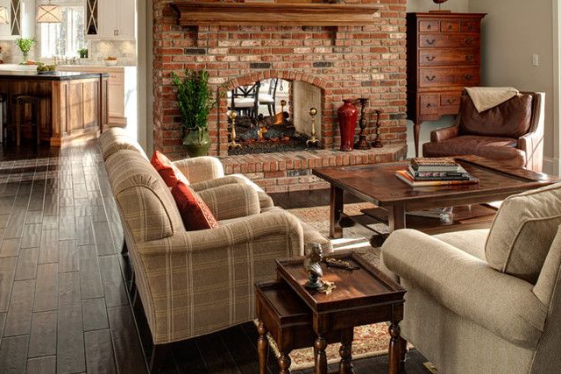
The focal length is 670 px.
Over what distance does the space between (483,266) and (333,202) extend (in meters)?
2.52

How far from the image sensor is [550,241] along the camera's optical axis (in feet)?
6.49

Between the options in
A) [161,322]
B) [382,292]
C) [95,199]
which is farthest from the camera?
[95,199]

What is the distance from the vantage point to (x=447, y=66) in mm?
7107

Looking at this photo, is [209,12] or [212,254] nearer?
[212,254]

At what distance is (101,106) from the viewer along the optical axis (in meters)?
10.3

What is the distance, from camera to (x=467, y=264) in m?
2.14

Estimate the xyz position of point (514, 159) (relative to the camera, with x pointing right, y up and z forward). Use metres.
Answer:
(1.94, 0.23, 5.60)

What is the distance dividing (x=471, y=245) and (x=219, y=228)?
101 centimetres

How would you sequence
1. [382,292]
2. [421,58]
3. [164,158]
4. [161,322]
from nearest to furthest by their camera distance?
[382,292]
[161,322]
[164,158]
[421,58]

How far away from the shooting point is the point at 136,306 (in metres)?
3.43

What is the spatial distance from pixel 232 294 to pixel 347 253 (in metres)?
0.63

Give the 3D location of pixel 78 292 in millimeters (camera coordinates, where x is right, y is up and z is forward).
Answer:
(-1074, -561, 3625)

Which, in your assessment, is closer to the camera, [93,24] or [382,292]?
[382,292]

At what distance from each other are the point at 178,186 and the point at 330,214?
1.77 meters

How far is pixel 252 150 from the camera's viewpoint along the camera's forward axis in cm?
661

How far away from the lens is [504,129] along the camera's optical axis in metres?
6.19

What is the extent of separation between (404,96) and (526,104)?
4.23 feet

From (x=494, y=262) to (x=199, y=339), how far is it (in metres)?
1.49

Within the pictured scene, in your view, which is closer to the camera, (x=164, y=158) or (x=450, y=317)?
(x=450, y=317)

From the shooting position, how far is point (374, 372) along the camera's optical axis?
8.84 feet

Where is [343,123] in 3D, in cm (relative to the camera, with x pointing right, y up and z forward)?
(61, 63, 658)

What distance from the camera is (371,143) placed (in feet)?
22.5
